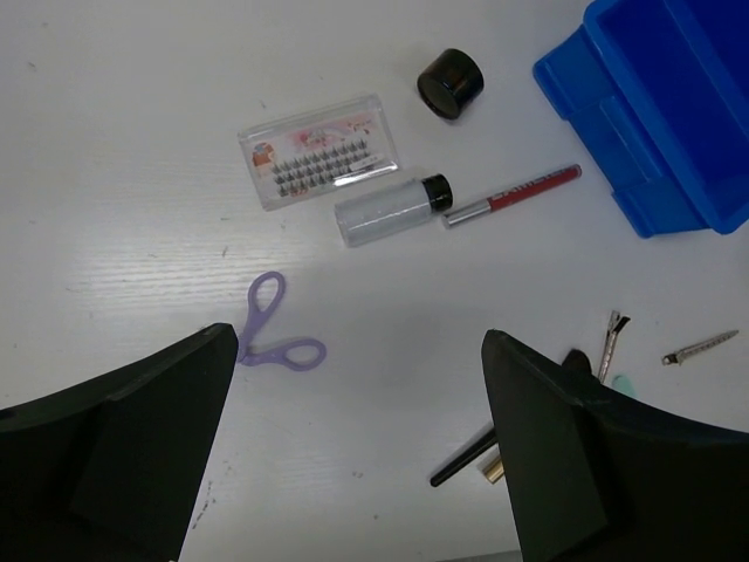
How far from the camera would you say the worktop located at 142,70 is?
The camera is 35.3 cm from the worktop located at 142,70.
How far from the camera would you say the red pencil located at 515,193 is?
The camera is 39.3 cm from the red pencil located at 515,193.
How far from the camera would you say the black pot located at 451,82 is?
The camera is 35.1 cm from the black pot located at 451,82.
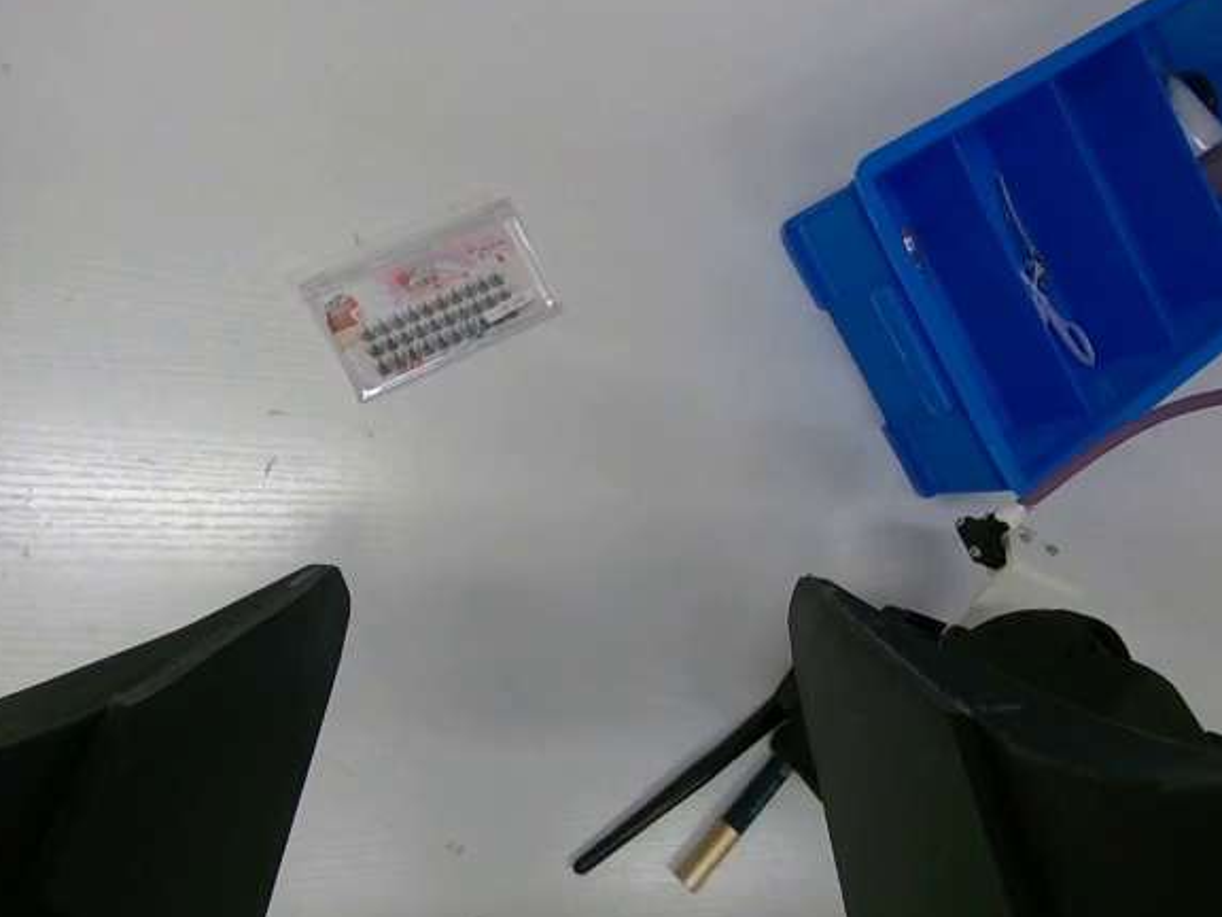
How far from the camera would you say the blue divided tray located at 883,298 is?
The camera is 43.8 cm from the blue divided tray located at 883,298.
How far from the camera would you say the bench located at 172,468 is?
The camera is 38.8 cm from the bench located at 172,468.
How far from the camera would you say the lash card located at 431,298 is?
The camera is 42.7 cm from the lash card located at 431,298.
